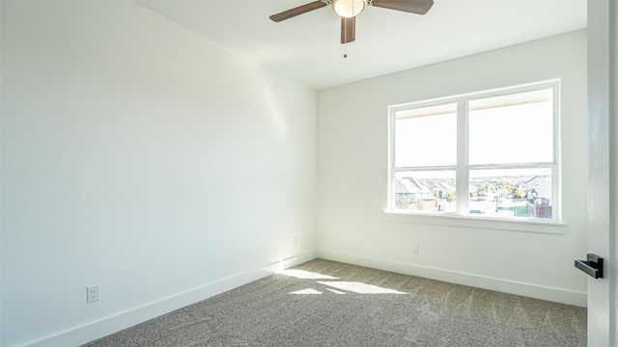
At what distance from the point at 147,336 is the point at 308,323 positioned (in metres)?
1.28

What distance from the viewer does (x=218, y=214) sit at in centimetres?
321

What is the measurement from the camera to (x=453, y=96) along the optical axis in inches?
142

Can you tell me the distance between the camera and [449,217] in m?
3.58

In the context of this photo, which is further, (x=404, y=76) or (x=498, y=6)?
(x=404, y=76)

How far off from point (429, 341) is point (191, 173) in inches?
101

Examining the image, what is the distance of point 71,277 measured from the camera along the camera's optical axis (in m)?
2.16

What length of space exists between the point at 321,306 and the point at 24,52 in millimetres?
3048

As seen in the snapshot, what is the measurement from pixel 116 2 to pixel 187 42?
645mm

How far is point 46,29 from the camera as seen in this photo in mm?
2053

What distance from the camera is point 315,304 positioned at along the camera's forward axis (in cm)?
295

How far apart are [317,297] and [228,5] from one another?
291 cm

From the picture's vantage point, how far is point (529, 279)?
3.10 m

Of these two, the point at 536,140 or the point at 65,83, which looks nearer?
the point at 65,83

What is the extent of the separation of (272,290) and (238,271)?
0.47 metres

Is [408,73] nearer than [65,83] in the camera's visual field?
No

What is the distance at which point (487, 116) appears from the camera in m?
3.46

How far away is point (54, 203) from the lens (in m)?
2.09

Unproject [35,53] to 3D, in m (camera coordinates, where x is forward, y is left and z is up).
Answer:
(2.01, 1.86, 0.82)

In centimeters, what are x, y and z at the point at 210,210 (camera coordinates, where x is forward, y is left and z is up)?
(313, 105, -39)

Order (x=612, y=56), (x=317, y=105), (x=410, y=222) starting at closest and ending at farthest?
1. (x=612, y=56)
2. (x=410, y=222)
3. (x=317, y=105)

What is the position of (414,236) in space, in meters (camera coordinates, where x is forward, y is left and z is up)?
(3.84, -1.37, -0.82)

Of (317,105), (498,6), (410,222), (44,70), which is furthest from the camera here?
(317,105)
